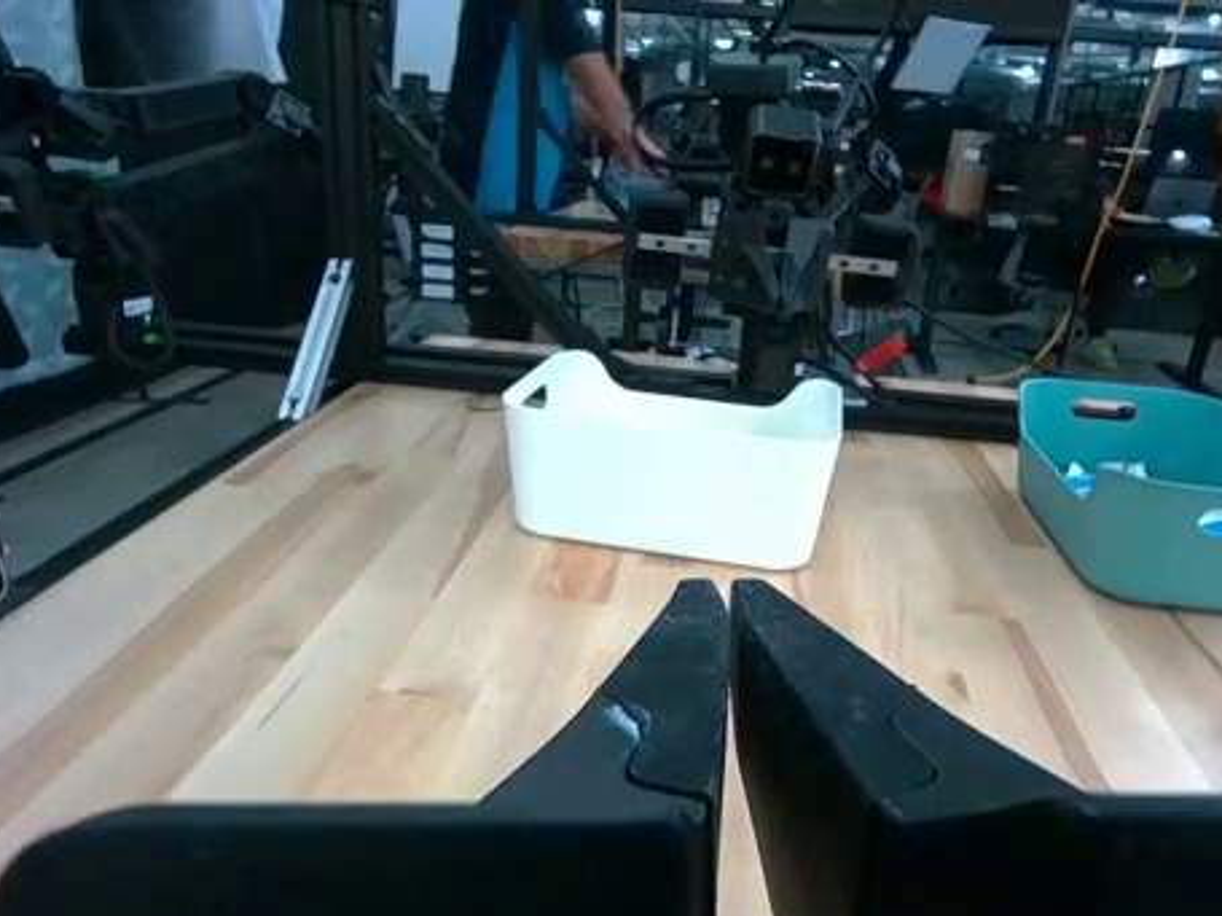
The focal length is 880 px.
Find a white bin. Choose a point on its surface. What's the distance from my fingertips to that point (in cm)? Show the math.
Where the fingertips would meet: at (745, 628), depth ≈ 10.9 cm
White bin: at (672, 484), depth ≈ 48.6 cm
Ahead = object depth − fingertip depth = 48.6 − 10.9 = 37.7 cm
Right of the fingertips ≈ -0.4 cm
Down from the fingertips ≈ -1.5 cm
Total distance = √(ahead² + right² + down²) = √(37.7² + (-0.4)² + (-1.5)²) = 37.7 cm
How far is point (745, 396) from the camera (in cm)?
75.0
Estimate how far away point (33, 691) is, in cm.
35.9
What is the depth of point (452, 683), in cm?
38.5
